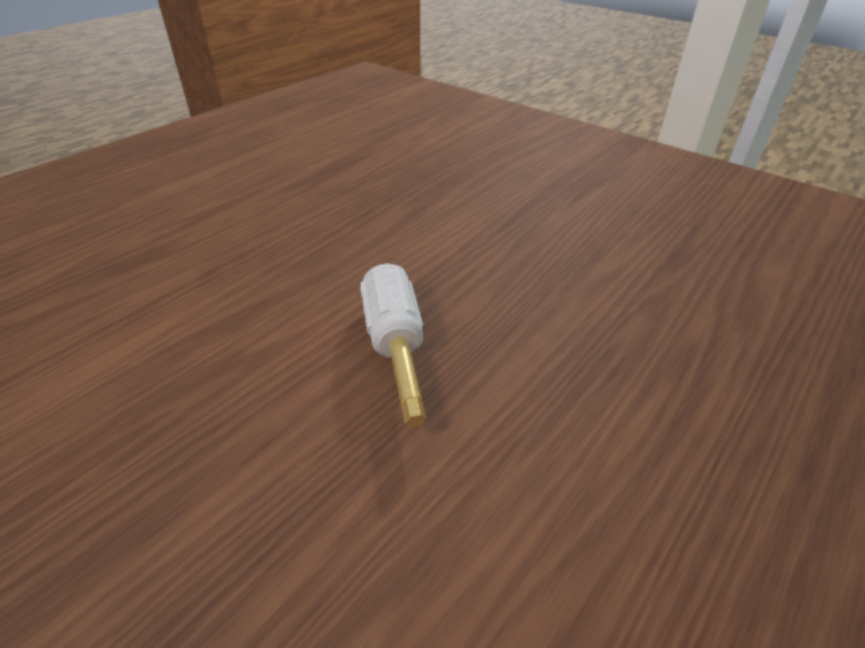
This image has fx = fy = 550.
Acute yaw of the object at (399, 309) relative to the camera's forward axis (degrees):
11
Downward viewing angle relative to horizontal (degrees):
41
